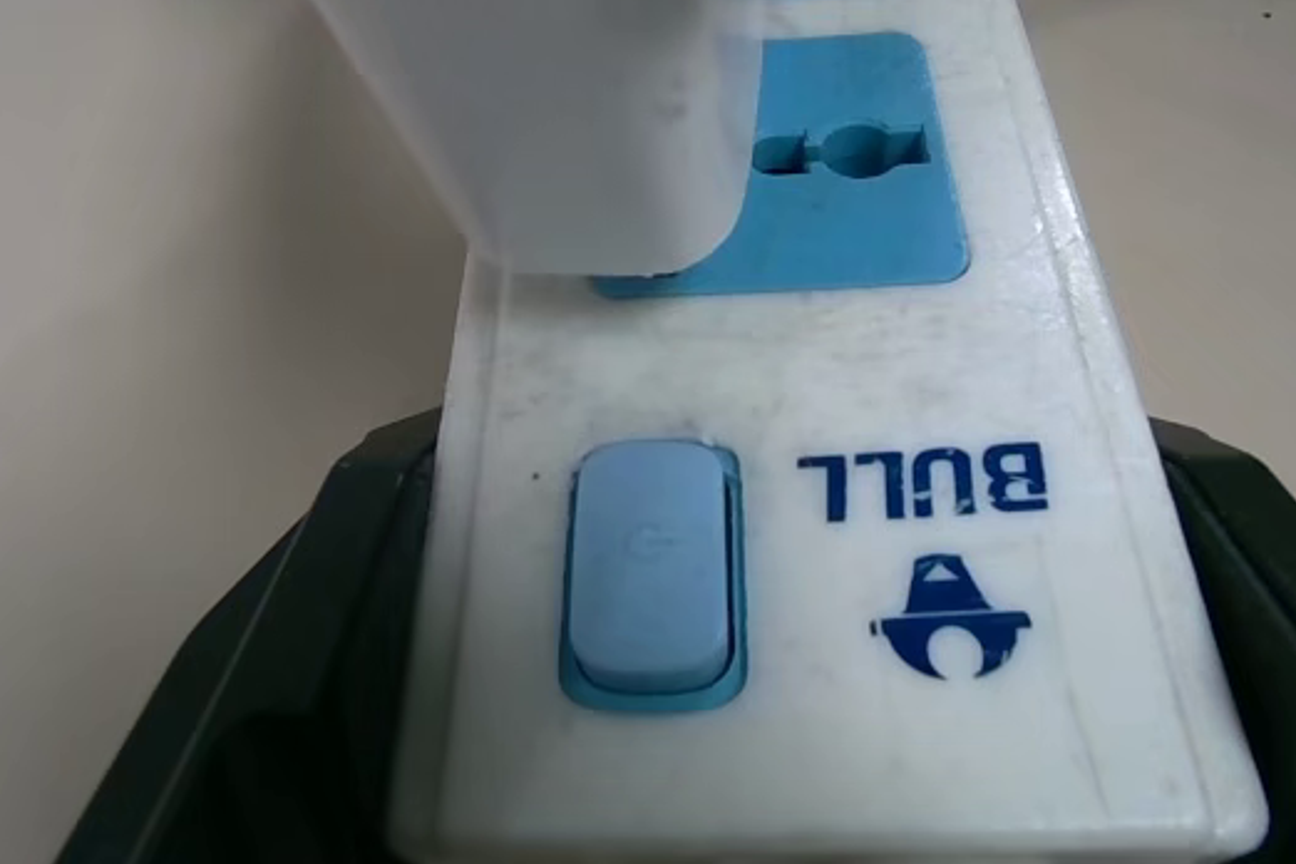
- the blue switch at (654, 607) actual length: 0.02 meters
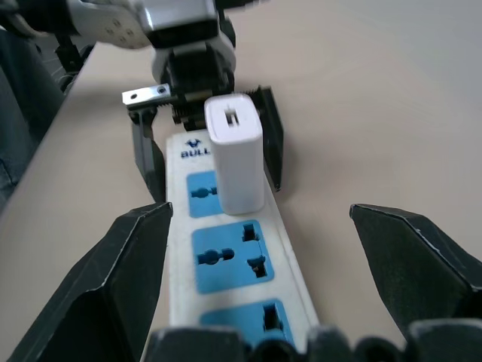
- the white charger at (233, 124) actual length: 0.06 meters
